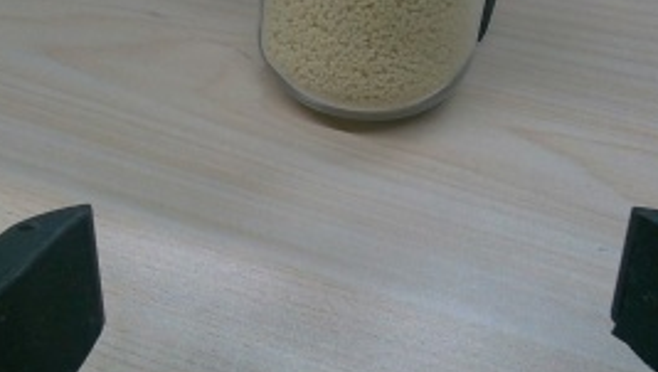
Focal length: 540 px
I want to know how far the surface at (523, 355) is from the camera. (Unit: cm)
17.3 cm.
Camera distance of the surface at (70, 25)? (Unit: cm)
26.2 cm.
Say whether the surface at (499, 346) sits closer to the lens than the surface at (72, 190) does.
Yes.
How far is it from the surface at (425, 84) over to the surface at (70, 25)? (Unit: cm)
17.8 cm.
